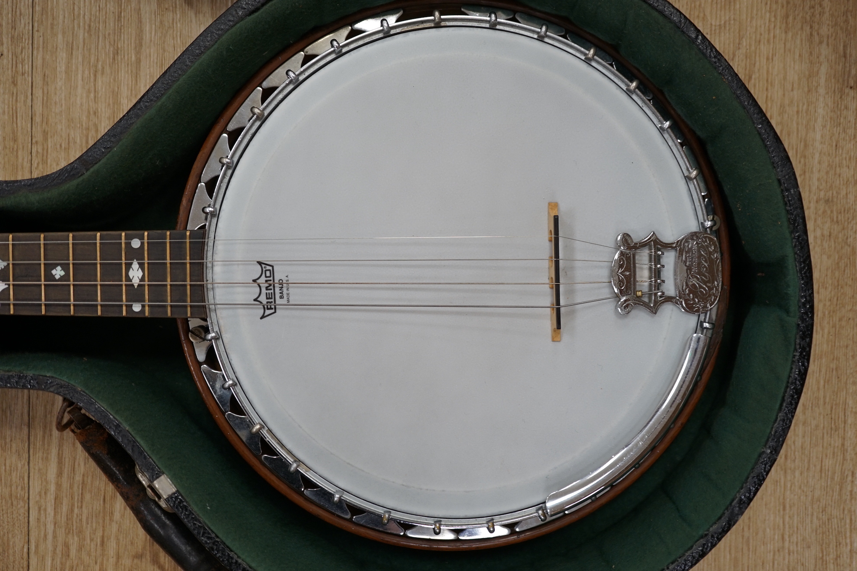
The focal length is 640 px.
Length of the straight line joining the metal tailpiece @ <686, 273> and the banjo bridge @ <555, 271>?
71 mm
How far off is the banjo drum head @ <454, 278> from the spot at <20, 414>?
306 mm
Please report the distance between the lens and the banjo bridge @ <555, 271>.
340 mm
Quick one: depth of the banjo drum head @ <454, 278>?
343 mm
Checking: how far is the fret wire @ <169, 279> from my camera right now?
353 mm
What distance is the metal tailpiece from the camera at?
342 mm
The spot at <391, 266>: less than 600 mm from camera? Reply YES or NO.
YES
